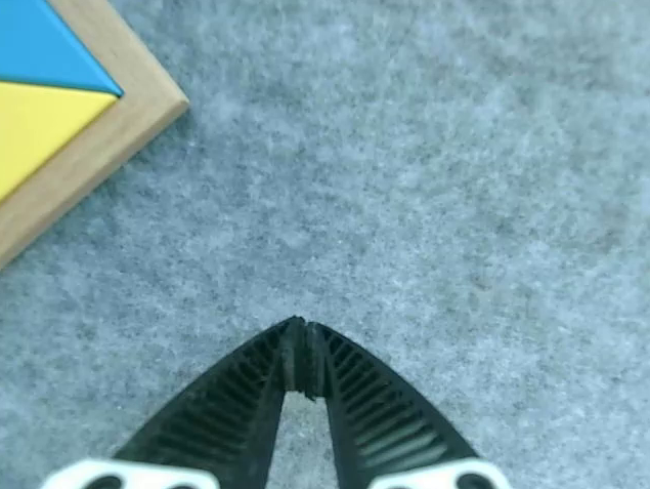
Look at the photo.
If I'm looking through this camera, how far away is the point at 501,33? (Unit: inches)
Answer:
About 4.8 in.
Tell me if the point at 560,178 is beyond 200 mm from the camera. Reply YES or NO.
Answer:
NO
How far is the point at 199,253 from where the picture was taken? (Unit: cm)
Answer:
Depth: 12.9 cm.
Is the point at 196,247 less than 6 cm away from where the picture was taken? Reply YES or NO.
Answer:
NO
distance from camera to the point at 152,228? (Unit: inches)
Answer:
I'd estimate 5.0 in.
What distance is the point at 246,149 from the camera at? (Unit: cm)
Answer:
Its depth is about 12.5 cm.
